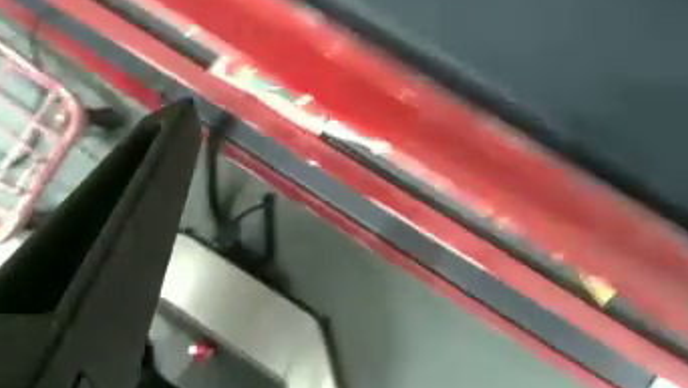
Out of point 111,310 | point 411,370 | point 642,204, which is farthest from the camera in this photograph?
point 411,370

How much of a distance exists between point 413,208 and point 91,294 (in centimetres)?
53.1

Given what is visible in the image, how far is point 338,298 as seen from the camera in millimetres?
1182

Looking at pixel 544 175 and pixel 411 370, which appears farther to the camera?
pixel 411 370

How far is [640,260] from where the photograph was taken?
0.21m

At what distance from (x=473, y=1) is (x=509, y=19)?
13mm

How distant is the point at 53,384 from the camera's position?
78 mm

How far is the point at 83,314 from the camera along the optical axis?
0.08m

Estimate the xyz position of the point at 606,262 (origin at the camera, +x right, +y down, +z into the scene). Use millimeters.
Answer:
(87, 23, 216)

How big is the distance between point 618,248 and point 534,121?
4.9 cm

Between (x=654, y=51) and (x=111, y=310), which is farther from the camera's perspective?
(x=654, y=51)

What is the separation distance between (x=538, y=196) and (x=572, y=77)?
0.04 m

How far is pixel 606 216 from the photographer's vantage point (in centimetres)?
20.0

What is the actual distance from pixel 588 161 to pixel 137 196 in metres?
0.15

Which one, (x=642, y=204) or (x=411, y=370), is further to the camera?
(x=411, y=370)

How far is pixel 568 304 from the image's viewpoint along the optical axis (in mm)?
575

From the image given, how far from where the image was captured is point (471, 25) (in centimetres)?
21.0

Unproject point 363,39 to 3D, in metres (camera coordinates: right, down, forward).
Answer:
(0.007, -0.051, 0.217)

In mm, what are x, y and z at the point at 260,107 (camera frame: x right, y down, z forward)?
(-77, -82, 627)

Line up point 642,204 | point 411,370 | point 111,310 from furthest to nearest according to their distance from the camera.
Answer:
point 411,370 > point 642,204 > point 111,310

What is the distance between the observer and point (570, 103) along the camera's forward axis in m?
0.20

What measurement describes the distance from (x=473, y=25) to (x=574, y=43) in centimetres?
3.3

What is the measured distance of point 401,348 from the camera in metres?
1.16
